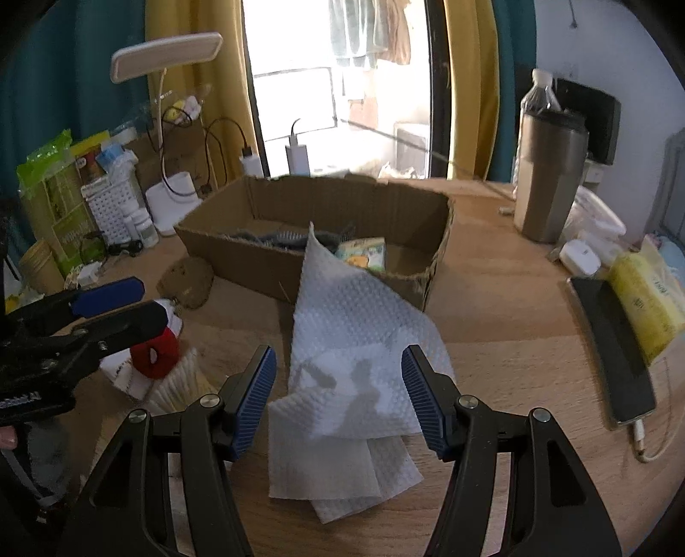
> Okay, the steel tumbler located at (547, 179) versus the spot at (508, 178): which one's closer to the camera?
steel tumbler located at (547, 179)
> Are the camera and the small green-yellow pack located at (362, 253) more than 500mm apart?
no
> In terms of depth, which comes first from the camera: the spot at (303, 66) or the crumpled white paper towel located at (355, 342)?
crumpled white paper towel located at (355, 342)
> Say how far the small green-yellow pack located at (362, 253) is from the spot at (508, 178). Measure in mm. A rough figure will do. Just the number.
1031
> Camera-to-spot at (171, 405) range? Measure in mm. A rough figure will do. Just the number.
134
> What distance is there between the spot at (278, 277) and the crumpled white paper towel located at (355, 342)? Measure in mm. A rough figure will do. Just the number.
81
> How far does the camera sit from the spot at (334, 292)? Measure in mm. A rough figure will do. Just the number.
153
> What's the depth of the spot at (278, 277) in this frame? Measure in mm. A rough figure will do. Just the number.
203
